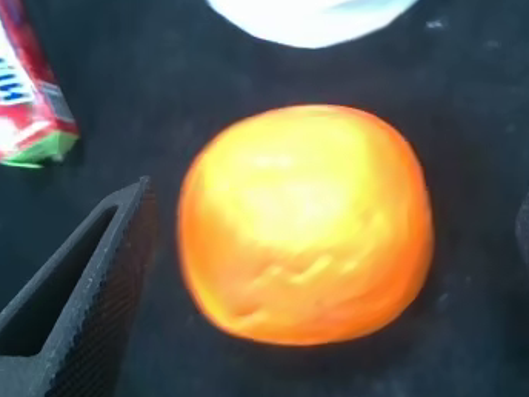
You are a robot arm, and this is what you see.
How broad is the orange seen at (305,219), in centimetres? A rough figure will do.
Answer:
About 7 centimetres.
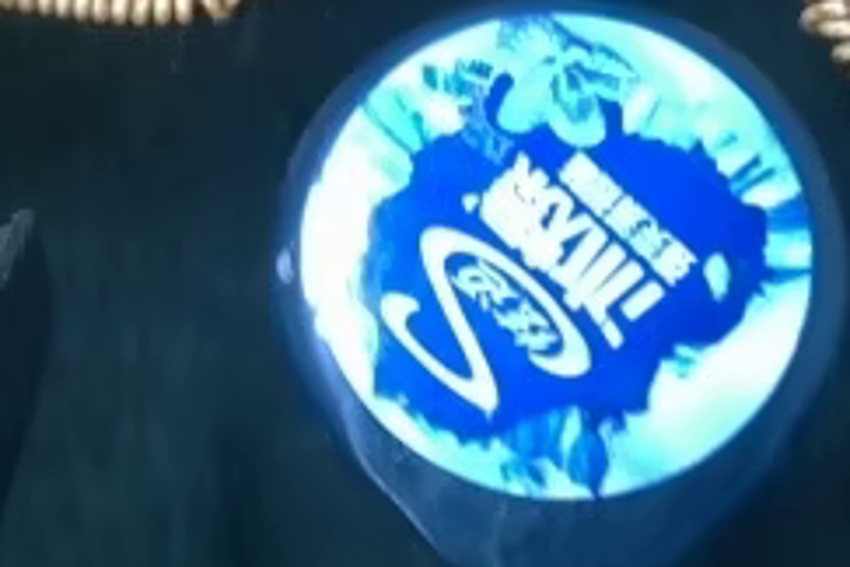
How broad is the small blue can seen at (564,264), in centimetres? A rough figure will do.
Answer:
About 4 centimetres.
